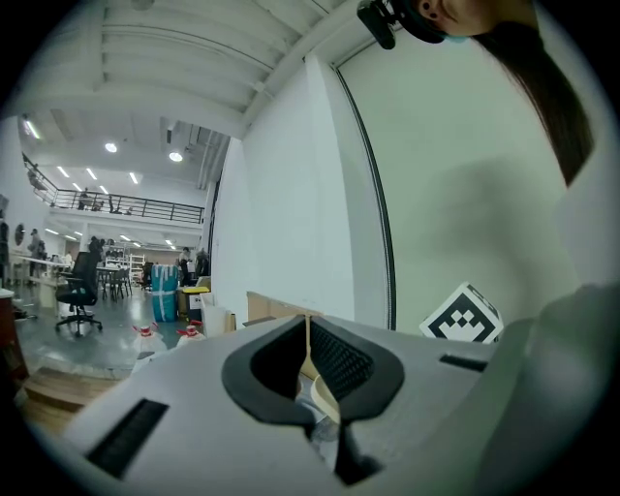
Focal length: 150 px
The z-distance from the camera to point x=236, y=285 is 1037 mm.
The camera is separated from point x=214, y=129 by 1231 mm.
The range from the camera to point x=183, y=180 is 5022 mm.
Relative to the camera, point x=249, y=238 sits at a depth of 898 mm.
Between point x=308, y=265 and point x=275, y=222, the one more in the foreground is point x=308, y=265.
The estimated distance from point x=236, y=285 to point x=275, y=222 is 693 mm.
